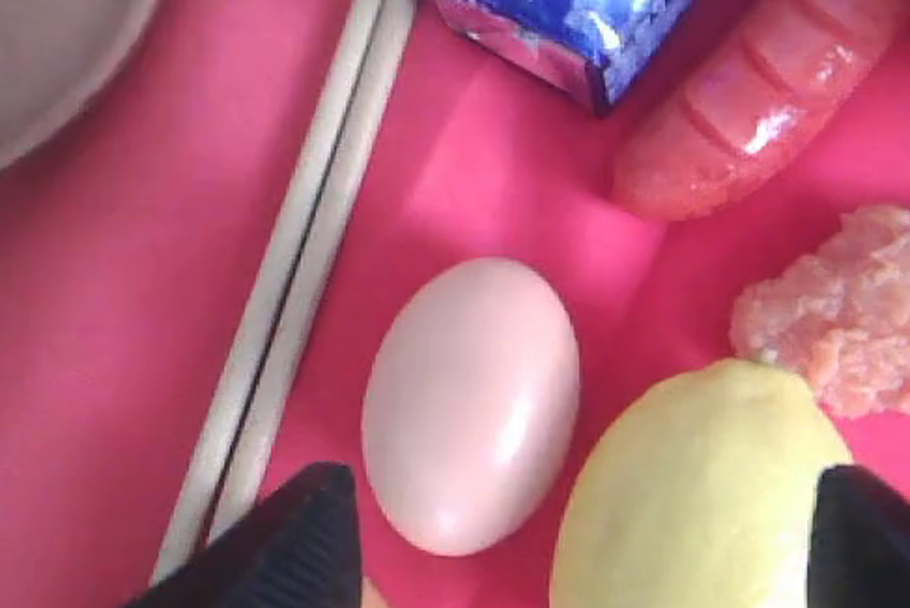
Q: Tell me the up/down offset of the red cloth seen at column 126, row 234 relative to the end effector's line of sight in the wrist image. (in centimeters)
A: 0.8 cm up
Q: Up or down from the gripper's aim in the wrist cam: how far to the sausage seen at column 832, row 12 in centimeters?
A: 5.8 cm up
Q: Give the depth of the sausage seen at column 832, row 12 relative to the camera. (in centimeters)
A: around 18.0 cm
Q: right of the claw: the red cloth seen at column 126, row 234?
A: no
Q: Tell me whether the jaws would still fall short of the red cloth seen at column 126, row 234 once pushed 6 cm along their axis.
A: yes
